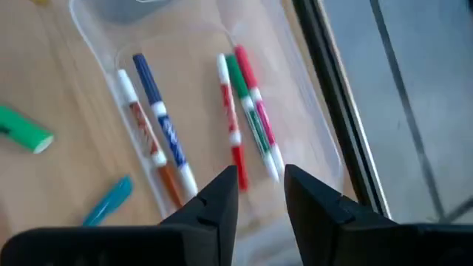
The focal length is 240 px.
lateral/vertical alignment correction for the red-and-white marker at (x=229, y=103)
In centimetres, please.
Pointing the fingers straight at the red-and-white marker at (x=229, y=103) calls for a shift of 2.1 cm to the left and 0.0 cm up.

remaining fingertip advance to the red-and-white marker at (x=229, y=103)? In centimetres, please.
Counting only the direction the gripper points, the red-and-white marker at (x=229, y=103) is ahead of the jaw tips by 13.5 cm.

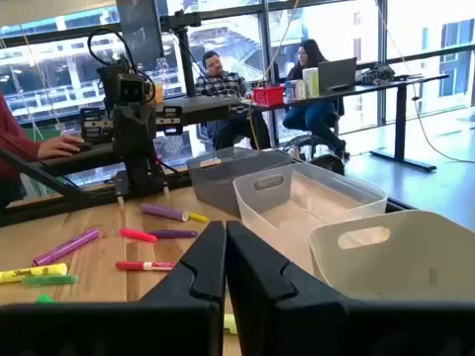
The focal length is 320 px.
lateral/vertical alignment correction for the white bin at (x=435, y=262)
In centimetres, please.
Pointing the fingers straight at the white bin at (x=435, y=262) calls for a shift of 23.4 cm to the right and 13.9 cm down.

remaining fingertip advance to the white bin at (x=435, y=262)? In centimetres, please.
Counting only the direction the gripper points, the white bin at (x=435, y=262) is ahead of the jaw tips by 18.0 cm.

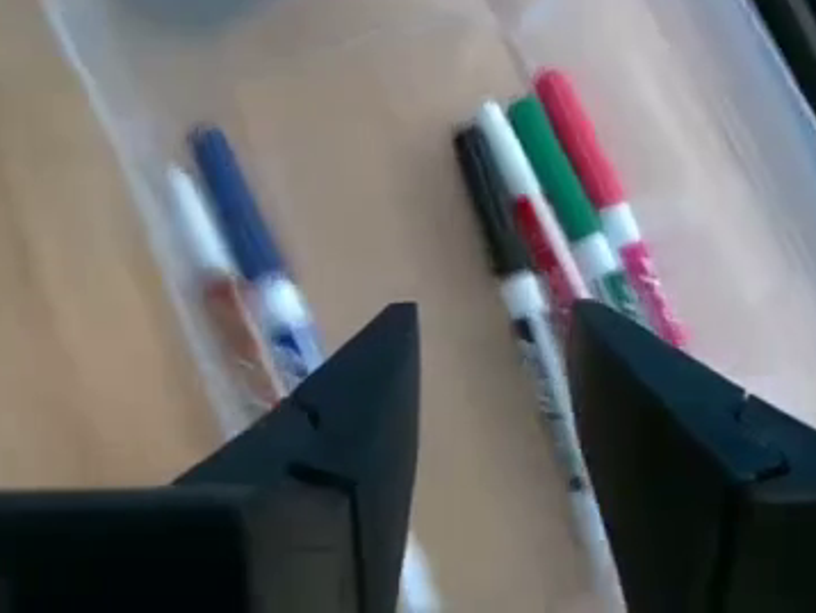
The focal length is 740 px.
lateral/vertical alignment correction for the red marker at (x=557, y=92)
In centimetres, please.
Pointing the fingers straight at the red marker at (x=557, y=92) calls for a shift of 2.7 cm to the right and 1.0 cm up.

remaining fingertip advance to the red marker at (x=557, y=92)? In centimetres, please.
Counting only the direction the gripper points, the red marker at (x=557, y=92) is ahead of the jaw tips by 12.3 cm.

